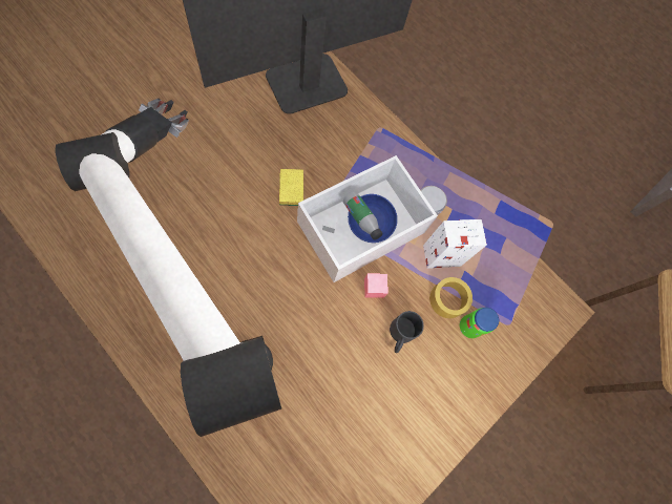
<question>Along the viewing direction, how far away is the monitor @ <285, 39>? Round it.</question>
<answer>Roughly 1.2m.</answer>
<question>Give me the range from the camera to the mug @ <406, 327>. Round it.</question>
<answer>Around 1.2m.</answer>
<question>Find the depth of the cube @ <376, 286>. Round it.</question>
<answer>The camera is 1.2m from the cube @ <376, 286>.</answer>
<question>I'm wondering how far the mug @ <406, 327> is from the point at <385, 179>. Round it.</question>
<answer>They're about 0.4m apart.</answer>
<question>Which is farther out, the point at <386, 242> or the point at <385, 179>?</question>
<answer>The point at <385, 179> is farther.</answer>
